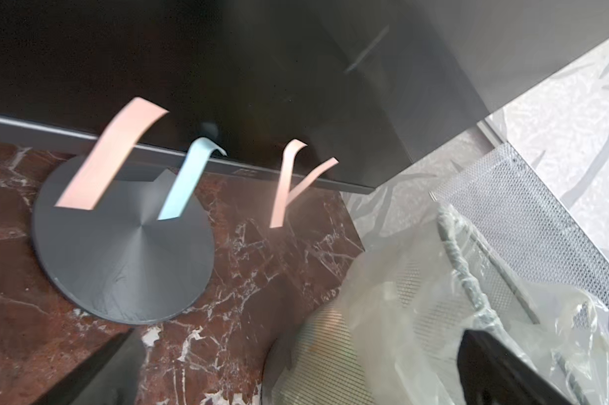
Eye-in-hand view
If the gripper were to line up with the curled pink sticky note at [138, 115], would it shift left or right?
left

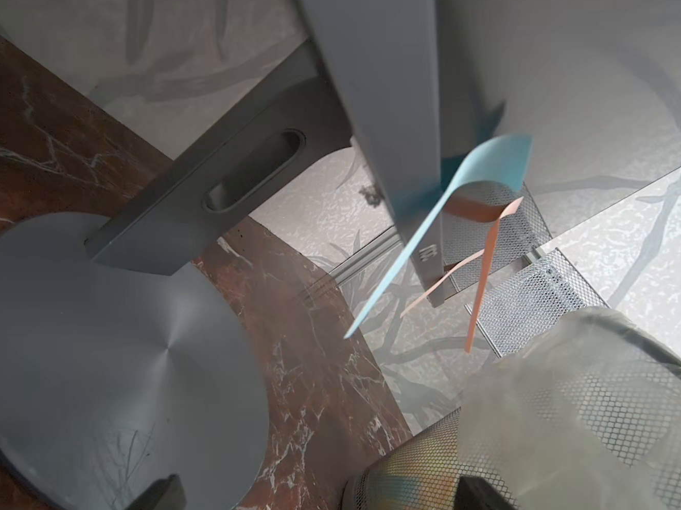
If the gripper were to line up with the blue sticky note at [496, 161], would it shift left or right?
right

